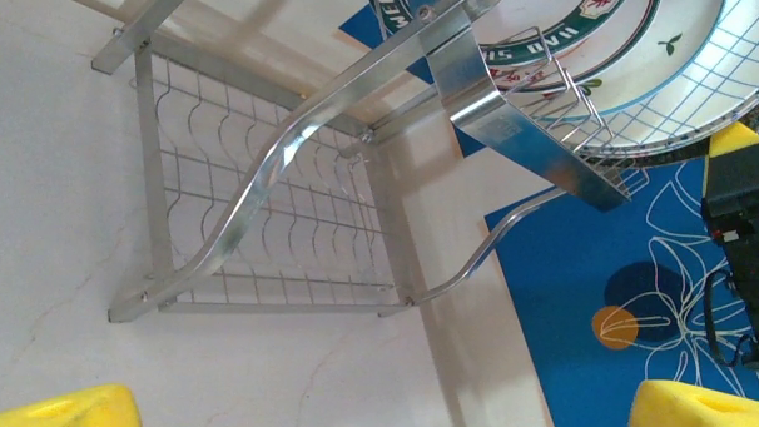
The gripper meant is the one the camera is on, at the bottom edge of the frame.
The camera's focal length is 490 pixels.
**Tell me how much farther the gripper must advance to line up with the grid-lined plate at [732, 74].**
Around 307 mm

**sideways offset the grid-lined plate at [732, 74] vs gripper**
Right: 261 mm

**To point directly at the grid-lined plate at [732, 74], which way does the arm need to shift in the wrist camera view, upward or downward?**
Up

